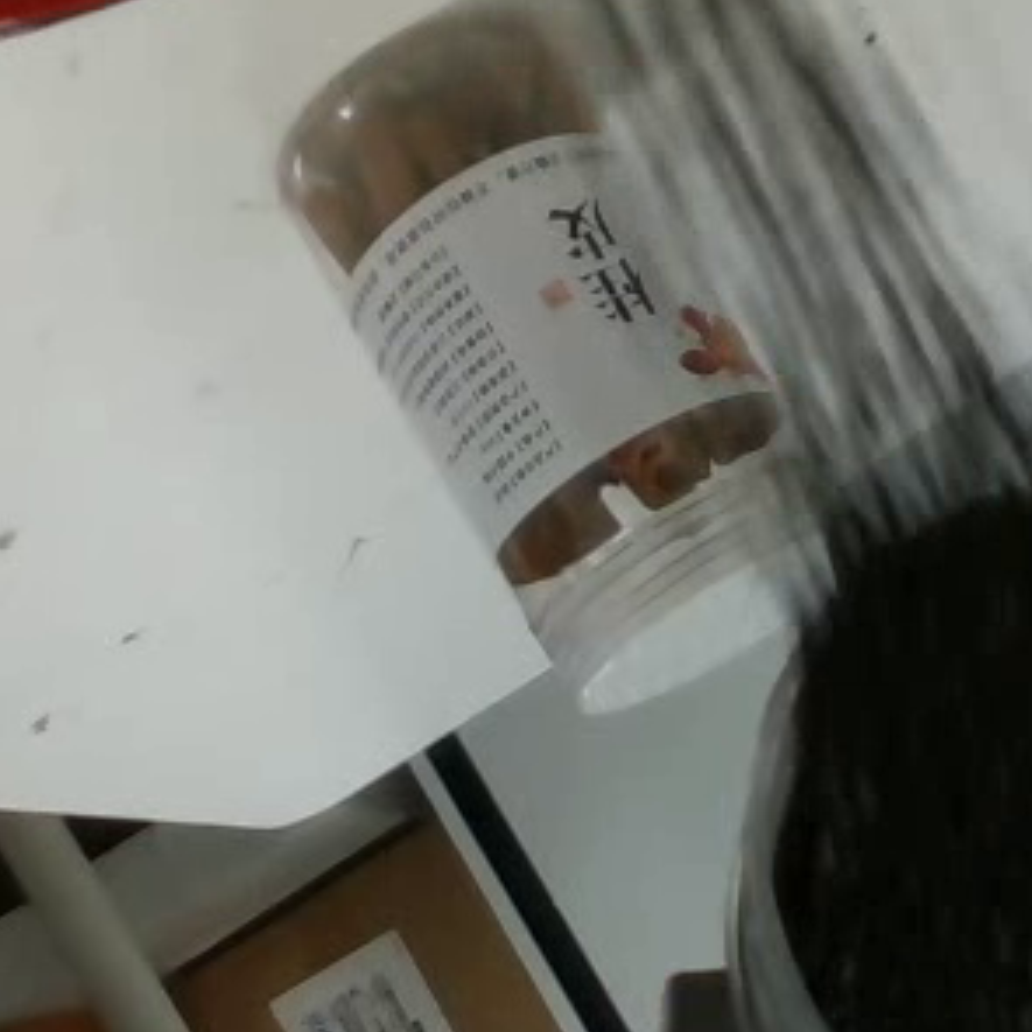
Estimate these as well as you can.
Query: What does the jar at (585,393) measure lengthwise? Give it in millimeters. Roughly is fine.
Result: 127
Query: Does the jar at (585,393) measure less than 100 millimeters from side to side? (yes/no)
Result: yes
Query: distance camera the jar at (585,393)
Give it in millimeters. Roughly is fine.
Result: 374
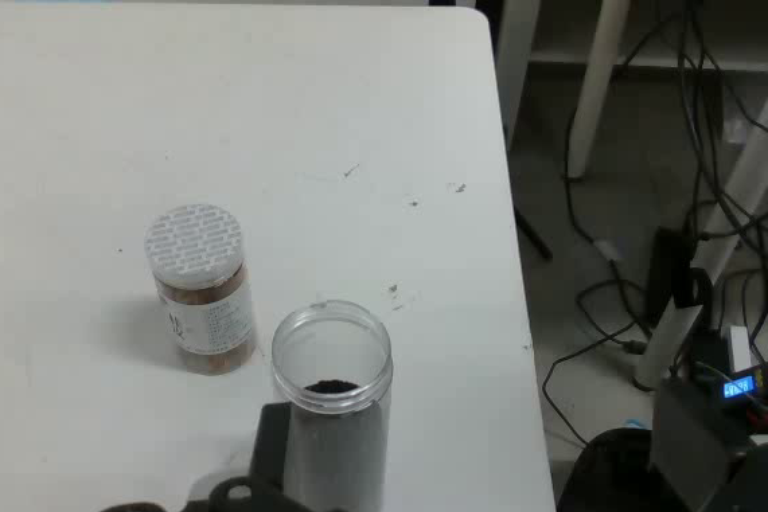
Query: Does the white lid measure less than 120 millimeters from side to side? (yes/no)
Result: yes
Query: distance camera the white lid
Give it in millimeters. Roughly is fine.
Result: 530
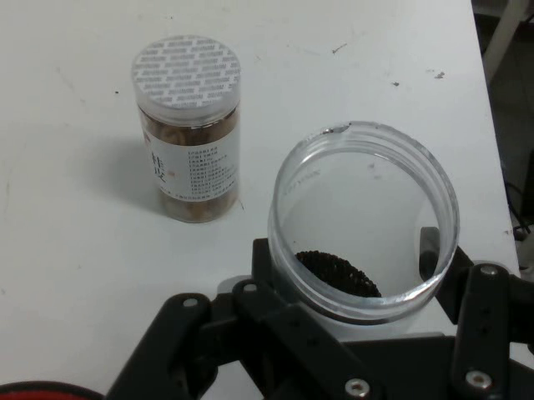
Query: Does the spice jar at (186,77) measure less than 30 millimeters from side to side? (yes/no)
Result: no
Query: distance camera the spice jar at (186,77)
Give it in millimeters. Roughly is fine.
Result: 292
